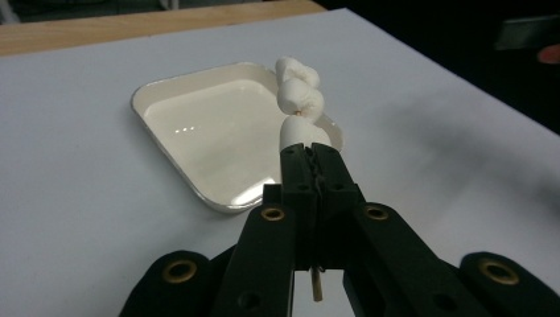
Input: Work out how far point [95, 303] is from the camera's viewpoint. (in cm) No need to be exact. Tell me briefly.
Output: The estimated depth of point [95, 303] from the camera is 15 cm.
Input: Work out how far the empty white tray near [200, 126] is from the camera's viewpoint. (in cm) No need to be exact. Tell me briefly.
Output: The estimated depth of the empty white tray near [200, 126] from the camera is 26 cm.
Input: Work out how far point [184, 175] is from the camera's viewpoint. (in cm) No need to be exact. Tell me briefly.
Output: The estimated depth of point [184, 175] from the camera is 20 cm.
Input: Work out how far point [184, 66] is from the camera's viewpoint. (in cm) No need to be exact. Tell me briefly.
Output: The estimated depth of point [184, 66] from the camera is 32 cm.
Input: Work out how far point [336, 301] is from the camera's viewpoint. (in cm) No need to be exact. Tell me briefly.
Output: The estimated depth of point [336, 301] from the camera is 19 cm.
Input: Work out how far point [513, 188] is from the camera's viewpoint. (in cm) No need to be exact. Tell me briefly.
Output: The estimated depth of point [513, 188] from the camera is 31 cm.
